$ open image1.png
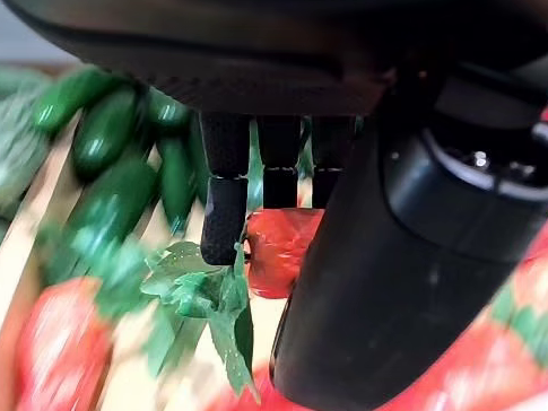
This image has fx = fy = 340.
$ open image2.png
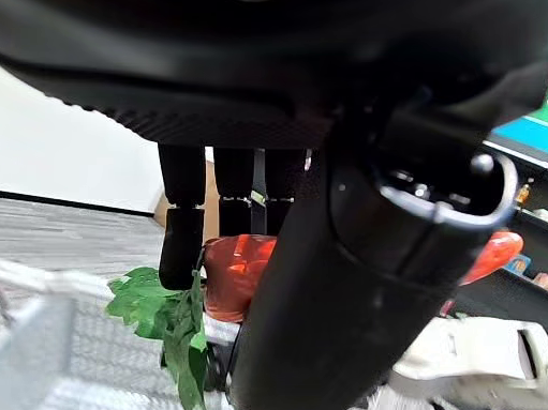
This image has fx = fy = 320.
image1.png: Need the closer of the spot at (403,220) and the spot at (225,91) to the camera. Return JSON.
{"result": "spot at (403,220)"}
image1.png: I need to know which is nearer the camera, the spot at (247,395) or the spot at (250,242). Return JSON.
{"result": "spot at (250,242)"}
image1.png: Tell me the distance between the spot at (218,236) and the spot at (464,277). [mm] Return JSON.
{"result_mm": 102}
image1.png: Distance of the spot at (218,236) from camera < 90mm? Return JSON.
{"result": false}
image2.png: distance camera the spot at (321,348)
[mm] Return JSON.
{"result_mm": 70}
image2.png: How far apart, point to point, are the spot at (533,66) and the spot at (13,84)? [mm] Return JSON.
{"result_mm": 2099}
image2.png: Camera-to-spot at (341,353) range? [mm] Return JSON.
{"result_mm": 69}
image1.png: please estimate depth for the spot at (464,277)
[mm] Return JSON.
{"result_mm": 47}
